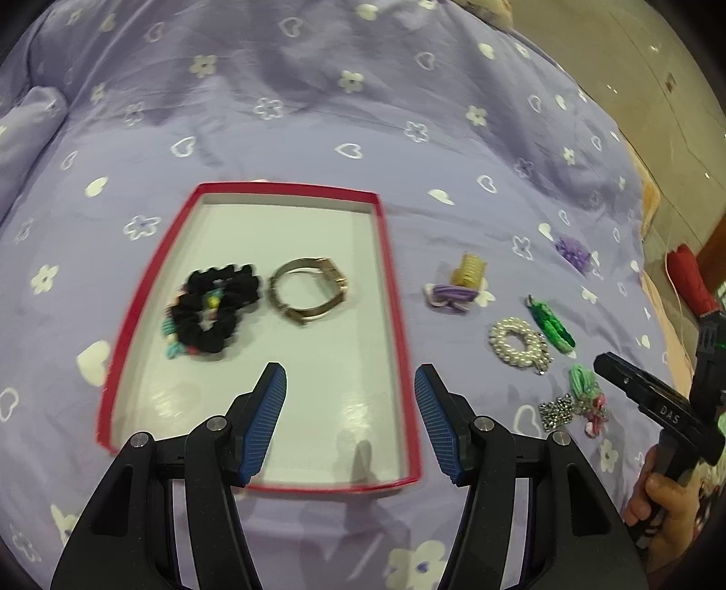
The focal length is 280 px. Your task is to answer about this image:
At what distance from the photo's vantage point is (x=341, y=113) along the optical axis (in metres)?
0.372

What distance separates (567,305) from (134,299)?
1.576 ft

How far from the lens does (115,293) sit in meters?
0.188

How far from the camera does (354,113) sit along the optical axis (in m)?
0.376

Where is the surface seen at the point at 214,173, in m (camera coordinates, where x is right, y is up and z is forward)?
(-0.171, 0.158, 0.299)

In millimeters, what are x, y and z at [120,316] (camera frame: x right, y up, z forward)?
(-196, -15, 180)

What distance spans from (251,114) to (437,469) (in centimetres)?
47.2

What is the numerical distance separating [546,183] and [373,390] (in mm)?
567

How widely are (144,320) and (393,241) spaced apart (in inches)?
10.07

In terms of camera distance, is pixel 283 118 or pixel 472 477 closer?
pixel 472 477

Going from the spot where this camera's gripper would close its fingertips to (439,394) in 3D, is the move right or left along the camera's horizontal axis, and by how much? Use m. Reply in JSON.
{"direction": "right", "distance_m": 0.032}

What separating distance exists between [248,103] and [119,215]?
245 millimetres

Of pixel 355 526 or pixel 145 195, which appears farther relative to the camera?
pixel 145 195

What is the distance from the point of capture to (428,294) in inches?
10.19

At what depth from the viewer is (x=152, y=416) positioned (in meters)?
0.151

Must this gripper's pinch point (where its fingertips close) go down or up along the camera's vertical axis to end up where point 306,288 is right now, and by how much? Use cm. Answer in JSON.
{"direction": "up", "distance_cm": 4.4}

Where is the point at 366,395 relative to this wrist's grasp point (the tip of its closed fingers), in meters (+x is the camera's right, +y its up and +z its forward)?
(0.012, -0.034, 0.063)

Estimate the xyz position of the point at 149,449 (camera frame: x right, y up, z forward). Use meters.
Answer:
(-0.059, -0.045, 0.058)

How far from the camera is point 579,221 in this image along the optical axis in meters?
0.476

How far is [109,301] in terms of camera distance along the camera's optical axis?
18.3 centimetres

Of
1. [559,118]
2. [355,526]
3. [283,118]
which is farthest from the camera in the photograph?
[559,118]

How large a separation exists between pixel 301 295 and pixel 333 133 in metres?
0.273

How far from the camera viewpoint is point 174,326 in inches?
7.21

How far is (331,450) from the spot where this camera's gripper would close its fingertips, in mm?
75

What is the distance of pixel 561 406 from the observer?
0.690 ft

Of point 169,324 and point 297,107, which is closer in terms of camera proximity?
point 169,324

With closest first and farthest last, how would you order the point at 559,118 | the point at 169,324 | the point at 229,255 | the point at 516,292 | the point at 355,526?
1. the point at 355,526
2. the point at 169,324
3. the point at 229,255
4. the point at 516,292
5. the point at 559,118
